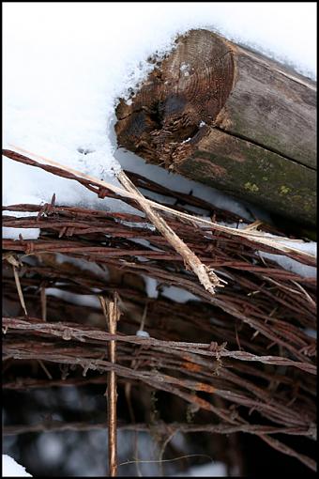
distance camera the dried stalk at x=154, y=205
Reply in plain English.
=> I'd estimate 0.666 m.
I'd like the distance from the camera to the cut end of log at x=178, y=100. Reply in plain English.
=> Maybe 0.691 m.
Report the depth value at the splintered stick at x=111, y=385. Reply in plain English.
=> Close to 0.704 m.
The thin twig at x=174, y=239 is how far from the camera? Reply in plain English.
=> 0.646 m or so.
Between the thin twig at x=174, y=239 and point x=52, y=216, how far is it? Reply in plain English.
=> Roughly 0.103 m in a straight line.
